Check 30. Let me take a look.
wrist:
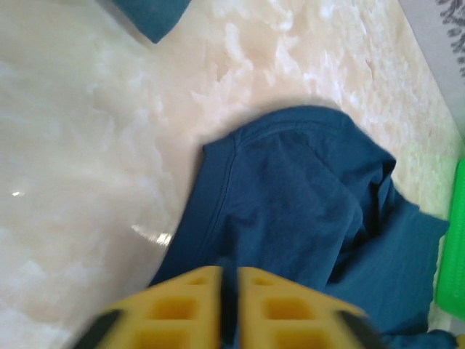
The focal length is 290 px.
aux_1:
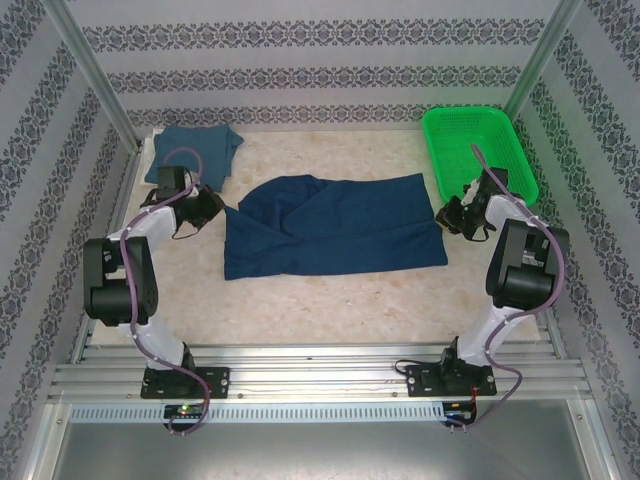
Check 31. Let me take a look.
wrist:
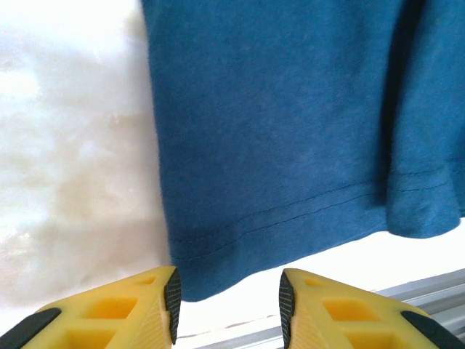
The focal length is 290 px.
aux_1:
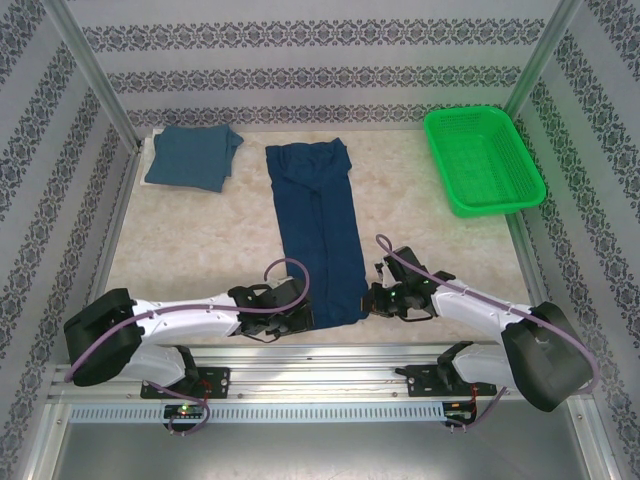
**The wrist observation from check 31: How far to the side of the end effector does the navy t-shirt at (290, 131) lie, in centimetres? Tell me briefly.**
Looks like 2.3 cm to the right.

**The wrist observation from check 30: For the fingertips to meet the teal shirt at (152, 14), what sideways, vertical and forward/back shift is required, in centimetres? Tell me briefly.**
The move is 3.6 cm to the left, 8.2 cm up and 8.2 cm forward.

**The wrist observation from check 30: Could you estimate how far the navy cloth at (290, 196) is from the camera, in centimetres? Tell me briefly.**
21.0 cm, roughly.

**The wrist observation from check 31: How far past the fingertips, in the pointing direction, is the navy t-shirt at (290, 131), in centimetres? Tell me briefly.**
Approximately 3.9 cm.

